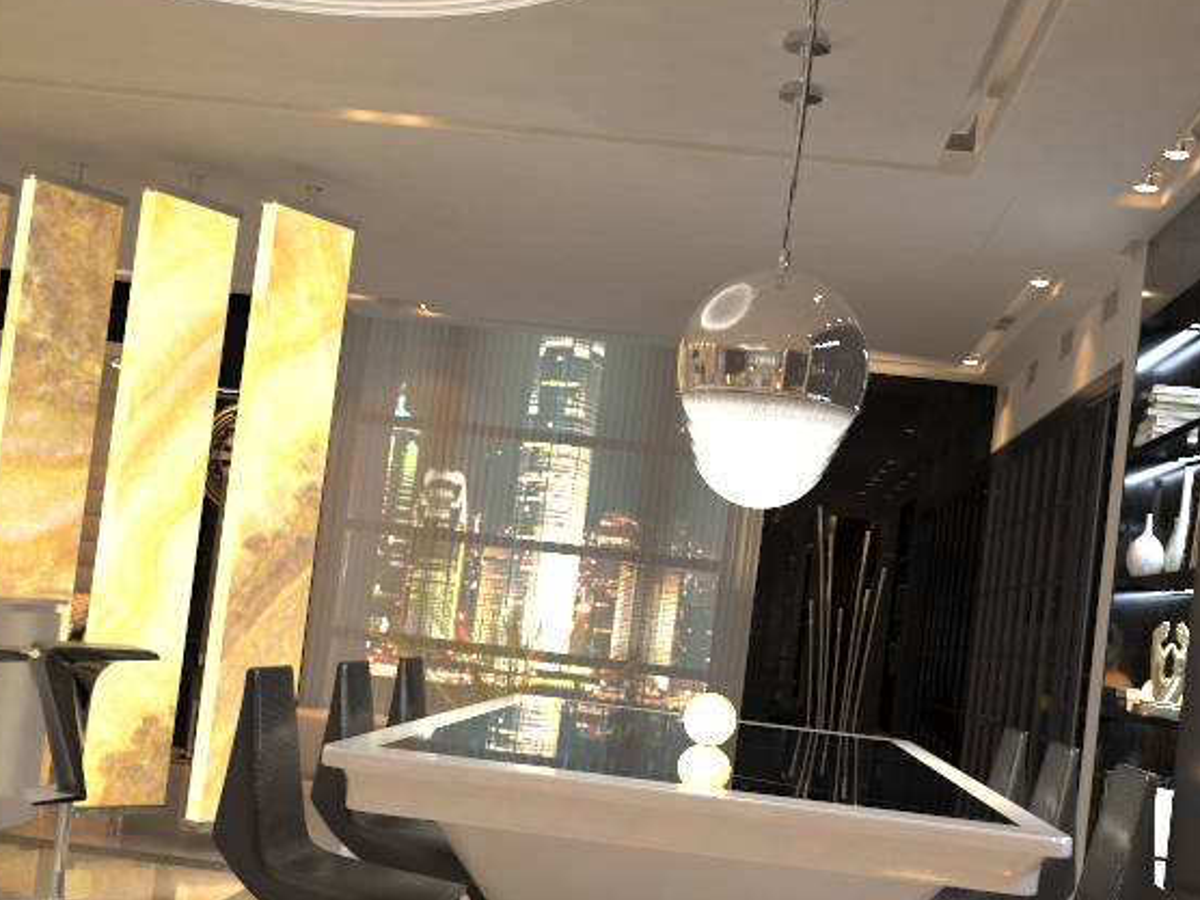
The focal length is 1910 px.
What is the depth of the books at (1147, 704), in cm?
662.6
